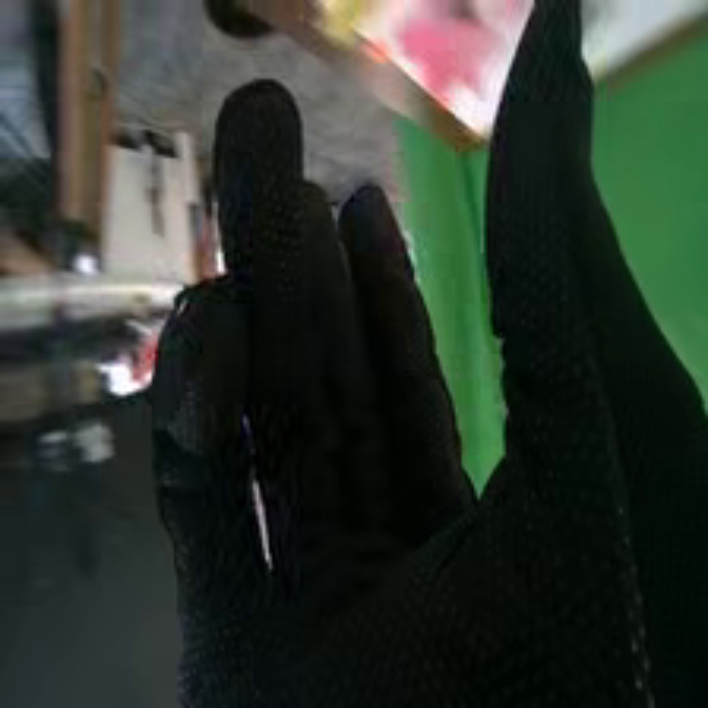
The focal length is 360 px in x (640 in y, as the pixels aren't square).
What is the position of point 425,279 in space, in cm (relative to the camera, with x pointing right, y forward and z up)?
(26.0, 137.5, 15.6)

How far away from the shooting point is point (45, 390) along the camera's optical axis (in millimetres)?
593

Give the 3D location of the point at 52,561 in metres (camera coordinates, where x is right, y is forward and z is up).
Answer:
(-0.489, 0.567, -0.189)

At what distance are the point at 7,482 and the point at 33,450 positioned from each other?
1.41 inches

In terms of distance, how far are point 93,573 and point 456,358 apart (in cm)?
111.0

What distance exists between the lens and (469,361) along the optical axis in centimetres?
130.1

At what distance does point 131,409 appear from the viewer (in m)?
0.66

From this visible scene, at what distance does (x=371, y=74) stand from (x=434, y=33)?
48 mm

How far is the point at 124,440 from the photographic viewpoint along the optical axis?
64.8cm

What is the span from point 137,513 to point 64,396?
6.54 inches

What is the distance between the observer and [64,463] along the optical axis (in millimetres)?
582

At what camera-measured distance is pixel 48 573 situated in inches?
22.15

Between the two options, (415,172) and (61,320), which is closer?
(61,320)

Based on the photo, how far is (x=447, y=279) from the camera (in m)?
1.33

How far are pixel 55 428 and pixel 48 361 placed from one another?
0.07m

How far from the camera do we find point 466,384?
131.3 cm

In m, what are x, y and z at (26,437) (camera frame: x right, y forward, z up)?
(-0.511, 0.547, -0.075)

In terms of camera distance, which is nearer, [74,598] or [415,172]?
[74,598]

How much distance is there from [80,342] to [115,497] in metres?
0.16

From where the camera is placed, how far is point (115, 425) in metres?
0.64

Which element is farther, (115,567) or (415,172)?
(415,172)
